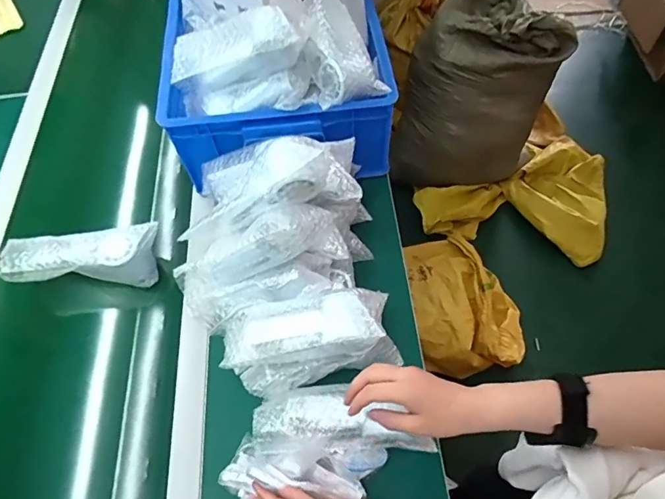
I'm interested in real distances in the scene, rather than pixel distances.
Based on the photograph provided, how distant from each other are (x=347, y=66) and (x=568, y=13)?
2.150 meters

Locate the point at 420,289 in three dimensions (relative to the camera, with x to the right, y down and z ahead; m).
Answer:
(0.247, 0.115, 1.248)

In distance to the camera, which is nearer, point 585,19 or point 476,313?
point 476,313

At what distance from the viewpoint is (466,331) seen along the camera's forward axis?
1187mm

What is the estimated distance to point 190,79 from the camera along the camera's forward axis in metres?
0.687

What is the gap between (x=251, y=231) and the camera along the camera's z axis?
0.558m

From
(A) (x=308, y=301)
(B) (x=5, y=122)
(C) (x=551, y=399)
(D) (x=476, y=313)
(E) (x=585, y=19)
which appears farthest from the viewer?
(E) (x=585, y=19)

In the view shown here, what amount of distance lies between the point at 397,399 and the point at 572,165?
155.8cm

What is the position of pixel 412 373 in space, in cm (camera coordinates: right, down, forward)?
(7.8, 12.1, 42.9)

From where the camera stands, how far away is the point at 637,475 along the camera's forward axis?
0.384 metres

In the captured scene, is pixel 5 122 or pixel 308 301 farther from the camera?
pixel 5 122

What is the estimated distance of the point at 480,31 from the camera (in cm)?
132.9

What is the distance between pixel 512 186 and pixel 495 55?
0.494m

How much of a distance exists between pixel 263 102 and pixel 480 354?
873mm

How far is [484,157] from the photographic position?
1.638 meters

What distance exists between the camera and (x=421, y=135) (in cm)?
153.6

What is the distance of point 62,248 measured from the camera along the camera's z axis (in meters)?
0.674

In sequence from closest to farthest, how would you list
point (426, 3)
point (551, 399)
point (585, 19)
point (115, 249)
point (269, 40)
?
point (551, 399) → point (269, 40) → point (115, 249) → point (426, 3) → point (585, 19)

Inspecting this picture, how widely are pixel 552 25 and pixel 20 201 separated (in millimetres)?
1342

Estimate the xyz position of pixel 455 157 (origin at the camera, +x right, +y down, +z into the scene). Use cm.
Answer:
(42.7, -31.6, 156.7)

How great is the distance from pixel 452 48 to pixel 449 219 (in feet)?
1.739

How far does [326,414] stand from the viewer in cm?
53.3

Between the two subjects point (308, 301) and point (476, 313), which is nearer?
point (308, 301)
